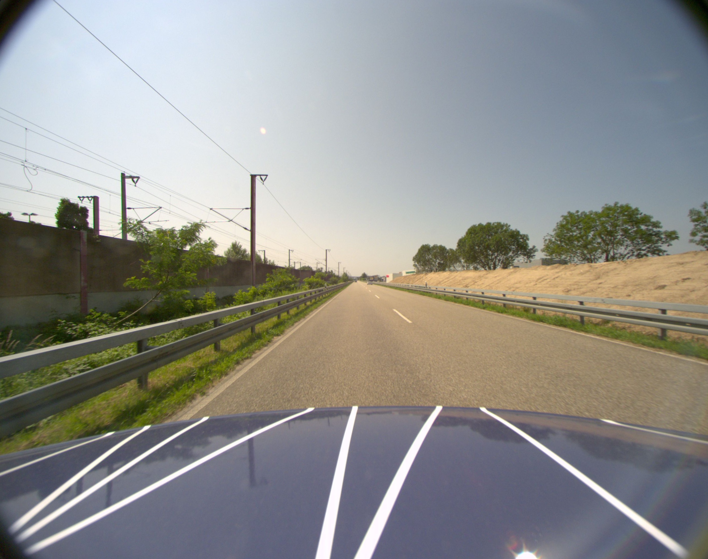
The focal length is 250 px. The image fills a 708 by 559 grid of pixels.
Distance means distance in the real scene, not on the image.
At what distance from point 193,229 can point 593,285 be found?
17.3 meters

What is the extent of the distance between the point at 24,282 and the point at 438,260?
2731 inches

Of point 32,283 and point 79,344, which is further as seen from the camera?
point 32,283

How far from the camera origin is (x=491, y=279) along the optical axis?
20.8m

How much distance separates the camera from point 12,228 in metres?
7.15

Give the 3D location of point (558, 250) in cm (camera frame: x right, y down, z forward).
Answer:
(2294, -355, 2806)

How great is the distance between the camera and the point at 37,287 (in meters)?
7.69

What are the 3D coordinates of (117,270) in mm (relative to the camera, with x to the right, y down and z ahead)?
(-9848, -480, 10285)

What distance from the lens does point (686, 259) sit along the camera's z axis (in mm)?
9263

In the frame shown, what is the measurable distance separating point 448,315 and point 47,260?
14461mm

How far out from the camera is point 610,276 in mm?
11144

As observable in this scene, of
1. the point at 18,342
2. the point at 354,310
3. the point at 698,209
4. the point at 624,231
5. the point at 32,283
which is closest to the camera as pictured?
the point at 18,342

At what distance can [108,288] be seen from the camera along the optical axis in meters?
9.91

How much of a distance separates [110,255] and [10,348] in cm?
458

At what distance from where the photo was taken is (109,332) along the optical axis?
8.65 metres

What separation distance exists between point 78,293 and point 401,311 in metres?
12.8

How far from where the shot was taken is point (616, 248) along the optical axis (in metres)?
23.8

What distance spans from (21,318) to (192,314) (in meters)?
5.48

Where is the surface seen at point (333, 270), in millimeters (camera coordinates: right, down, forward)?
(-6810, -3686, 76967)

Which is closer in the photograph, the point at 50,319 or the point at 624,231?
the point at 50,319

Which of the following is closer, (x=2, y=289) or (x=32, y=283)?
(x=2, y=289)

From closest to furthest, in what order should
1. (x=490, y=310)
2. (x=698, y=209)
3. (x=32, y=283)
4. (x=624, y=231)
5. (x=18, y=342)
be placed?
1. (x=18, y=342)
2. (x=32, y=283)
3. (x=490, y=310)
4. (x=698, y=209)
5. (x=624, y=231)

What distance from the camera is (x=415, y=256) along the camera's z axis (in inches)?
2624
